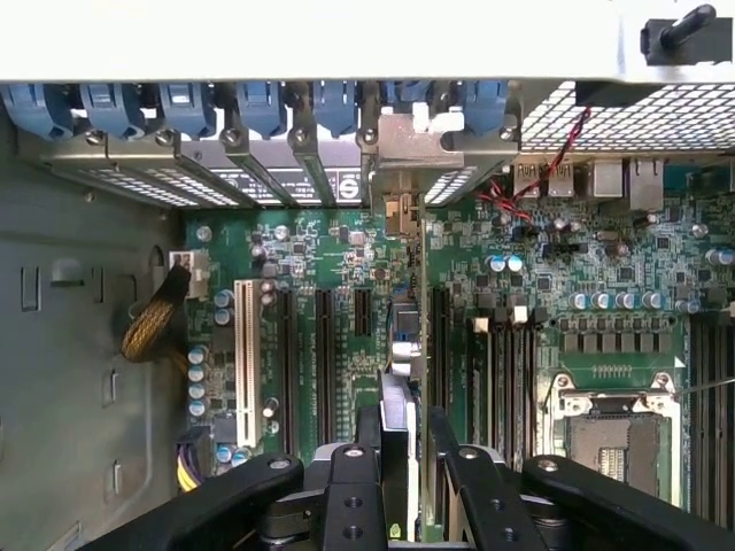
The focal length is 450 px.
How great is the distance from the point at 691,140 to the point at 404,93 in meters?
0.146

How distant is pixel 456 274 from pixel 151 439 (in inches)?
6.85

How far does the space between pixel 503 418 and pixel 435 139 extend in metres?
0.169

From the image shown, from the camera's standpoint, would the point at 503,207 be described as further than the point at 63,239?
Yes

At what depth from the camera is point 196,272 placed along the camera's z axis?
222mm

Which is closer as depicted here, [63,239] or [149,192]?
[63,239]

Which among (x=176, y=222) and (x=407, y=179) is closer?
(x=407, y=179)

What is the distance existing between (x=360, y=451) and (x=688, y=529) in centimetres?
6.6

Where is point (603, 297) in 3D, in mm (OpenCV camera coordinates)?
(125, 9, 237)

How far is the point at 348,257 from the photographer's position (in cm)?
24.4

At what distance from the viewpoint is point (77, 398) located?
6.42 inches

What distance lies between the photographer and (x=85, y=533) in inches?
6.56

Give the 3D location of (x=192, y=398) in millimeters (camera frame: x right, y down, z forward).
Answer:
(-92, 63, 238)

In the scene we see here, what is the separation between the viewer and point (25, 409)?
138 mm

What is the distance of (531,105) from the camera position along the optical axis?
14.5 centimetres

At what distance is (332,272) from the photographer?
244 millimetres

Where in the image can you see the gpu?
(400, 344)

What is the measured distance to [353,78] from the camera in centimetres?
9.3
